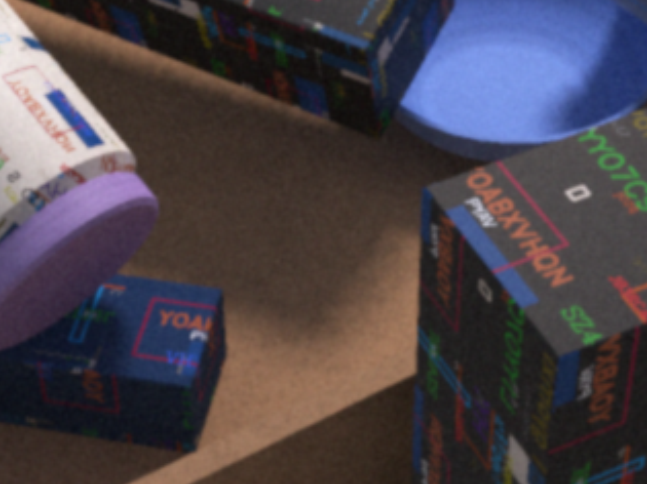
Input: Quick check: how far is the box at (113, 368) from the bowl at (528, 56)?
Output: 10.8 inches
Input: What's the depth of the box at (113, 368) in this frame?
Output: 26.8 inches
Input: how far apart the surface at (68, 343) and the surface at (173, 400)
Output: 1.7 inches
Input: The bowl at (528, 56) or the surface at (68, 343): which one is nearer the camera?
Output: the surface at (68, 343)
Input: Guess how far the surface at (385, 269) is from the lens.
Output: 30.2 inches
